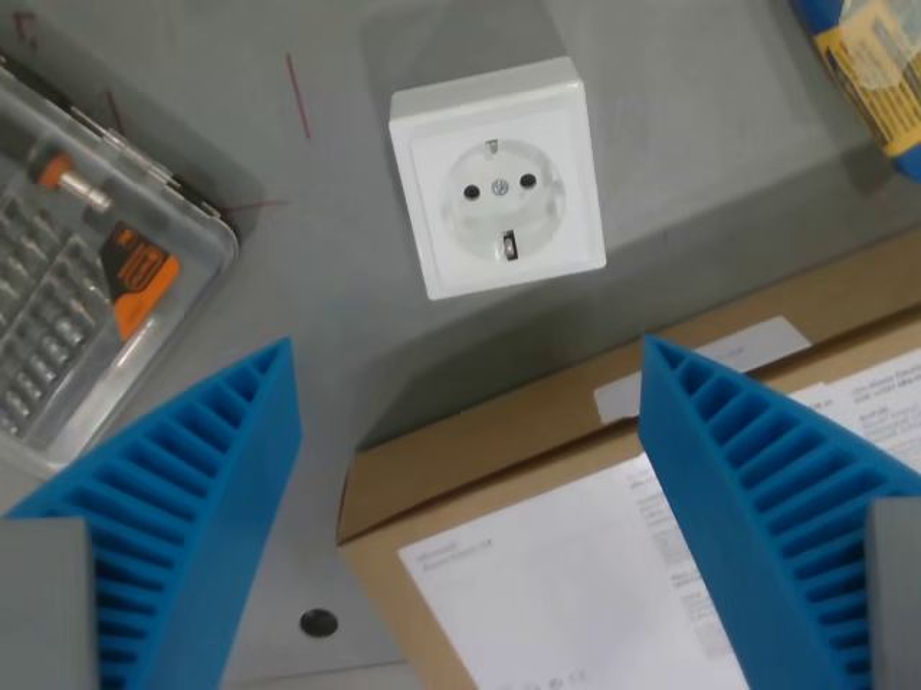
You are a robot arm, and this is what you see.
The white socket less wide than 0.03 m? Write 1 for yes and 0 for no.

0

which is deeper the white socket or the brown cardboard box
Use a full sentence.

Of the white socket and the brown cardboard box, the camera is farther from the brown cardboard box.

